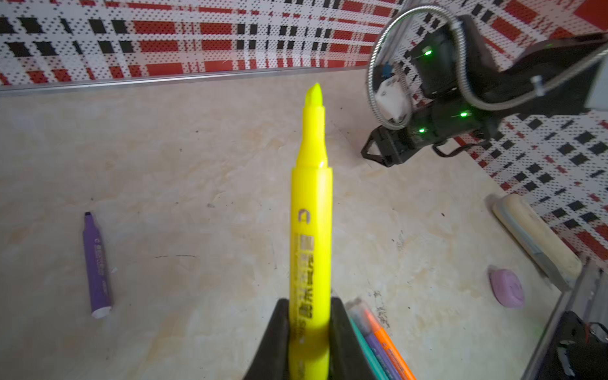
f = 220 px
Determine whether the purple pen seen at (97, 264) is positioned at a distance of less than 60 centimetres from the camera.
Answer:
Yes.
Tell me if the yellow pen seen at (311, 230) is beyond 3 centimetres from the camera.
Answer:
Yes.
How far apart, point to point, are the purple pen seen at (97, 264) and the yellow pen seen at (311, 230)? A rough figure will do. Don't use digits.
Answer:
Thirty centimetres.
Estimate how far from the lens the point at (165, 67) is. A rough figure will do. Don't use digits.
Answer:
Forty-seven centimetres.
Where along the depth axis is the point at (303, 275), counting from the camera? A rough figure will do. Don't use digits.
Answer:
Seven centimetres.
